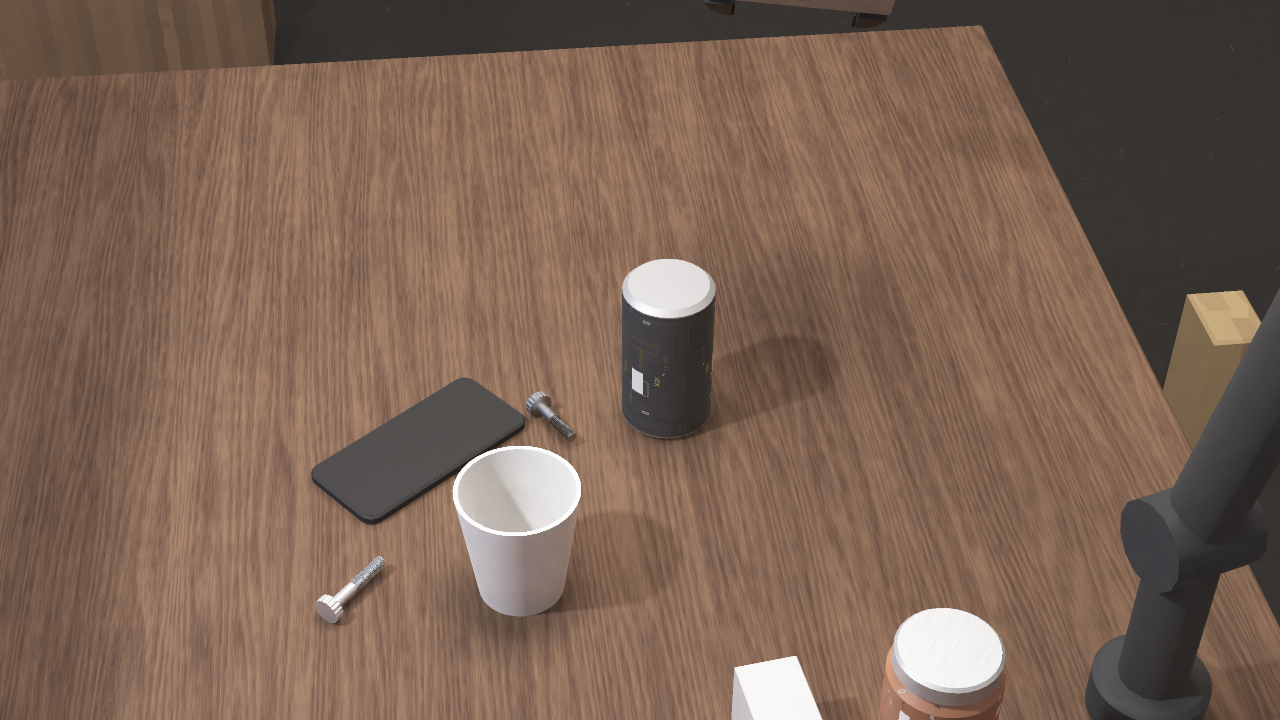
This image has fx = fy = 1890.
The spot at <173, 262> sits 5 feet from the camera.
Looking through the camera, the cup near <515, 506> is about 4 feet away.
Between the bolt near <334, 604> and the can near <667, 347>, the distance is 1 foot.
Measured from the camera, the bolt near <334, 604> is 4 feet away.
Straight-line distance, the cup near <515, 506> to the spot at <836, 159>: 2 feet.
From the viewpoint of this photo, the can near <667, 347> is 4 feet away.
